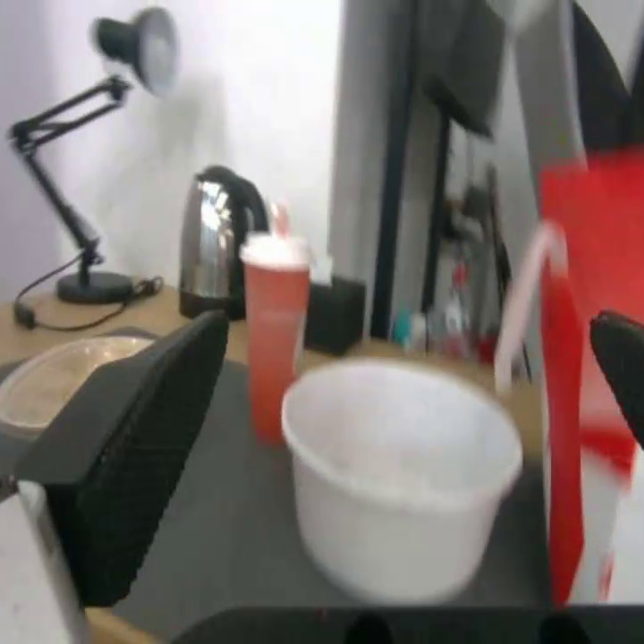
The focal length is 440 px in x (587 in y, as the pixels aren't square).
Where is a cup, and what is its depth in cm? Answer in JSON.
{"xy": [277, 260], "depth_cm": 48.8}
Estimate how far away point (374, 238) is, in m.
1.156
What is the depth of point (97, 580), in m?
0.072
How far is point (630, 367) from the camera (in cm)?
10.3
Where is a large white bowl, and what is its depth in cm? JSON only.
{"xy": [408, 457], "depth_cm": 53.3}
